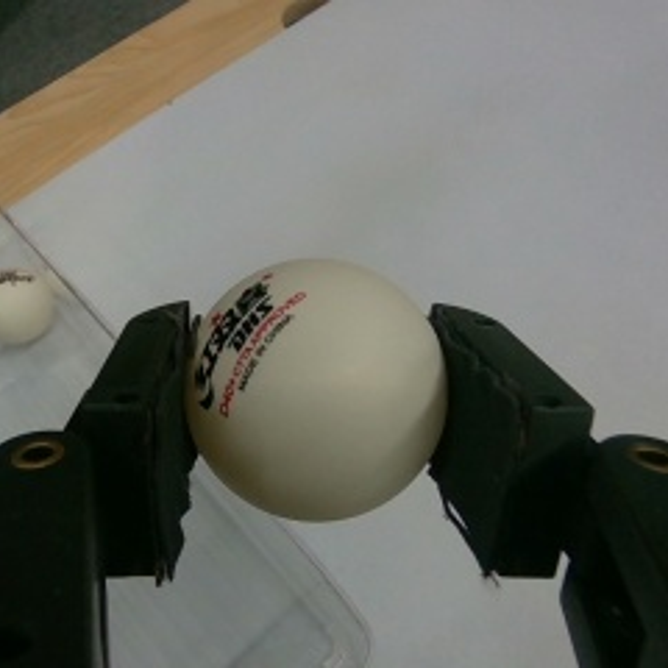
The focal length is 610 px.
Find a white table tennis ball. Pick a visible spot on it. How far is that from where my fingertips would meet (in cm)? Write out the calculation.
Where the fingertips would meet: at (304, 374), depth ≈ 11.4 cm
White table tennis ball: at (12, 296), depth ≈ 29.9 cm
Ahead = object depth - fingertip depth = 29.9 - 11.4 = 18.5 cm
Right of the fingertips ≈ -12.9 cm
Down from the fingertips ≈ -2.6 cm
Total distance = √(ahead² + right² + down²) = √(18.5² + (-12.9)² + (-2.6)²) = 22.7 cm
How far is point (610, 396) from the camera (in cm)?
31.1
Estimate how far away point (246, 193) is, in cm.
37.2
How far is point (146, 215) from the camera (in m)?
0.37
